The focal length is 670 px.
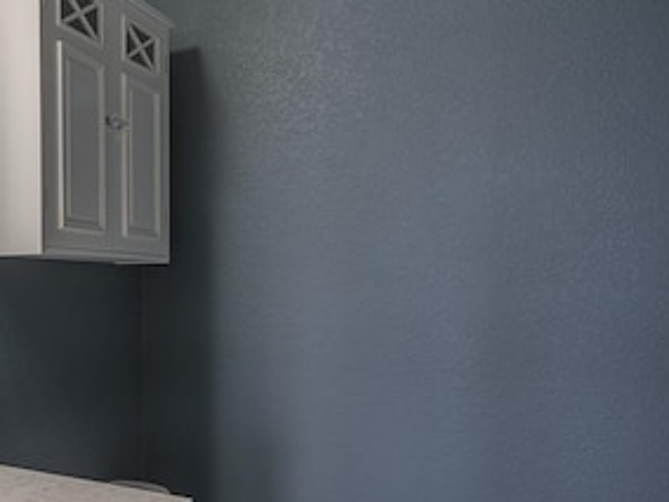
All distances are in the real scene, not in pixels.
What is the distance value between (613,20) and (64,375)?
1385mm

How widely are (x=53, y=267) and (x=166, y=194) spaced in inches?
13.1

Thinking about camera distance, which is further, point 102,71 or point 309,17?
point 309,17

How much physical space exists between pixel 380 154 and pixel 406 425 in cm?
63

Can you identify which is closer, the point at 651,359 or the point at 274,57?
the point at 651,359

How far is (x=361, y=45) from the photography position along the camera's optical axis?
1.67 meters

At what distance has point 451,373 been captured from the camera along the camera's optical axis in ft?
5.13

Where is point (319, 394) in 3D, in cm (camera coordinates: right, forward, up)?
(-5, 165, -35)

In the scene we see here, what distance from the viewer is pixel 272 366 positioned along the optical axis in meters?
1.69

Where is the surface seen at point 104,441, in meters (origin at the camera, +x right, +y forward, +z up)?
(-0.59, 1.61, -0.49)

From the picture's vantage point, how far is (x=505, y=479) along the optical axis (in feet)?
4.99

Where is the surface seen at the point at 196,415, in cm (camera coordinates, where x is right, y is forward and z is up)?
(-37, 174, -44)

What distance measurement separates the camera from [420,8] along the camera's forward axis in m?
1.63

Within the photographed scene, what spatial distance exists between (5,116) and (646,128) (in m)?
1.25

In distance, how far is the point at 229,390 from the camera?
171cm

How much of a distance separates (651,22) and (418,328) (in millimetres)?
748

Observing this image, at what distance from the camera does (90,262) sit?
1566mm

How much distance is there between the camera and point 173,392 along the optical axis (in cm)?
176

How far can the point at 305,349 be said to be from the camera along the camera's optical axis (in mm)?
1661

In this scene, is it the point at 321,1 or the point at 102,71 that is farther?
the point at 321,1

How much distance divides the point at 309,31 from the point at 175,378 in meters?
0.95
